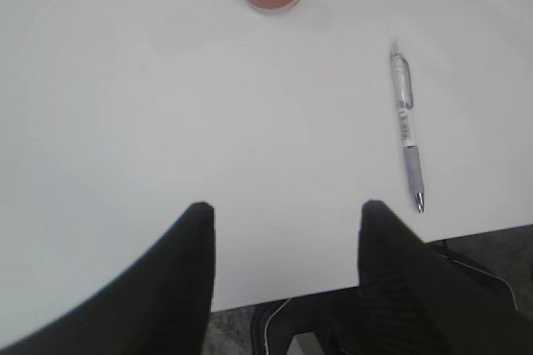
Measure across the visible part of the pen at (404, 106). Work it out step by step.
Physical span ≈ 14.8 cm
Opposite edges: (397, 44), (418, 210)
Apparent span = √((418 - 397)² + (210 - 44)²) = 167 px
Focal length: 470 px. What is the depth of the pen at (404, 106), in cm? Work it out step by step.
Depth = focal length · physical span / apparent span = 470 · 14.8 / 167 = 41.7 cm
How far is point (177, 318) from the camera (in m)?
0.08
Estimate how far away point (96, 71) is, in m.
0.40
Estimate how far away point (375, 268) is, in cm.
10.3
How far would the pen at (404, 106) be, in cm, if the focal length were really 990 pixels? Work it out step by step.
Depth = focal length · physical span / apparent span = 990 · 14.8 / 167 = 87.7 cm
